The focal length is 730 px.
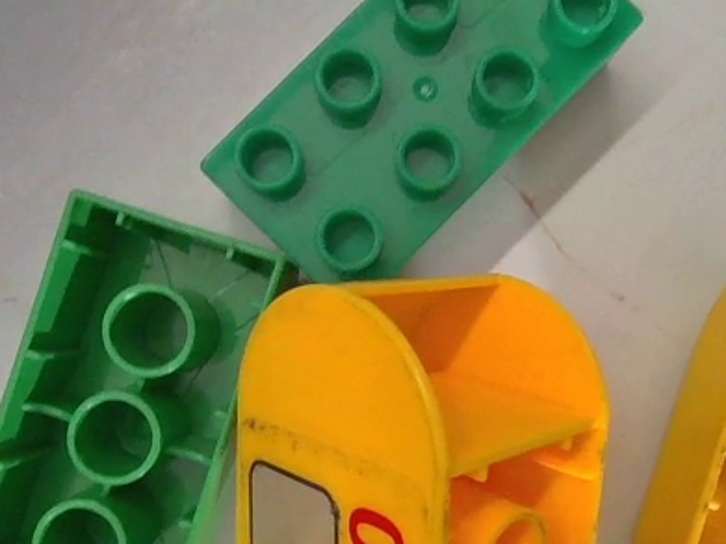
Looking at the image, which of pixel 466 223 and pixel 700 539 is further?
pixel 466 223

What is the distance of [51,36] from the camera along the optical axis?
130 millimetres

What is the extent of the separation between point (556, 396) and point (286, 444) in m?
0.035

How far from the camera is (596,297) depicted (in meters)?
0.125

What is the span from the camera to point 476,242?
12.6 centimetres

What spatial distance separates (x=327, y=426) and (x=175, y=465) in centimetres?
4.4

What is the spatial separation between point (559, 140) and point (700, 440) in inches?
2.18

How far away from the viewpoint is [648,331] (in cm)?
12.4

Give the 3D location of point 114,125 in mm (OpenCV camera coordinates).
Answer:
(-42, -25, 129)

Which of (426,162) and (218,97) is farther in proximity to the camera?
(218,97)

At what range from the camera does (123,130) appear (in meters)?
0.129

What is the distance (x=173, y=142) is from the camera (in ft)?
0.421

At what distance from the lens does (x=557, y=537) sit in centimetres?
9.0

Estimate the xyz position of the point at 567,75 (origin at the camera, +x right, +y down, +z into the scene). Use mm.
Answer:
(30, -29, 108)

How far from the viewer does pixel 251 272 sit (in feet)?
0.376

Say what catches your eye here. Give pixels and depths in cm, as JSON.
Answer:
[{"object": "yellow arched brick", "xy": [372, 422], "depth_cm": 7.2}, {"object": "green eight-stud brick", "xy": [427, 78], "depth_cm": 10.8}]

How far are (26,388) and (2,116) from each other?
5.1cm
